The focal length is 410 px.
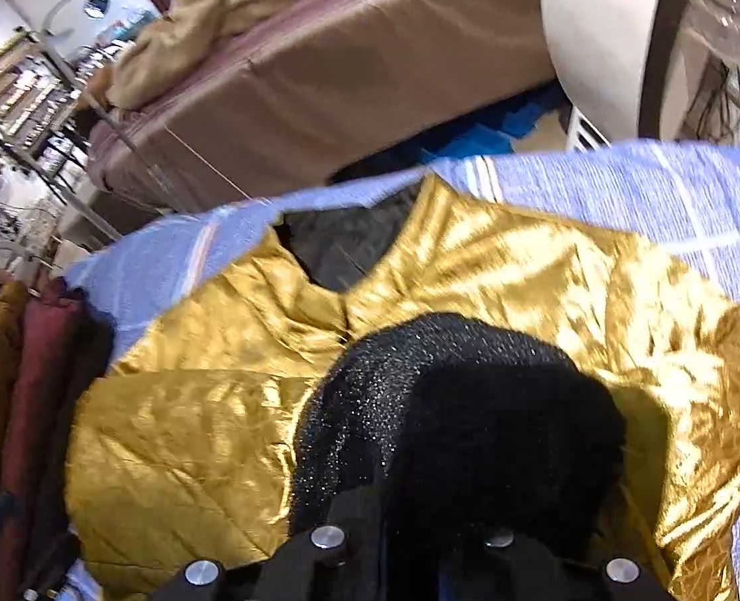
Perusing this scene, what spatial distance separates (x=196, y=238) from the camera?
425 mm

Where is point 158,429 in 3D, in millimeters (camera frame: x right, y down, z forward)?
(-150, 84, 251)

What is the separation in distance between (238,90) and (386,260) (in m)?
0.895

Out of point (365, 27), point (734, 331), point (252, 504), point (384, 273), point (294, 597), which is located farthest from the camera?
point (365, 27)

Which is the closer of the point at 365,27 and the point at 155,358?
the point at 155,358

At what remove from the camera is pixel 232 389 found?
9.71 inches

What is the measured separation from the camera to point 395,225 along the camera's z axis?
28.4cm

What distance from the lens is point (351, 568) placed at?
0.067 meters

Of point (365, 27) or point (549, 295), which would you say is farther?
point (365, 27)

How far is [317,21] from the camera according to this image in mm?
836

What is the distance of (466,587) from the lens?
2.43 inches

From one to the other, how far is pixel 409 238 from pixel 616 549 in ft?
0.697

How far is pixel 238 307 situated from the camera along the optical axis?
0.301m

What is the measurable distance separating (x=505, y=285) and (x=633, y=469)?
12.4 centimetres

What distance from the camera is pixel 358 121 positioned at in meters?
1.070

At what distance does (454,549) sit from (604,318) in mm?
170

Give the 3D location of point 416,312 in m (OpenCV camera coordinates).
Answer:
(0.028, 0.007, 0.247)
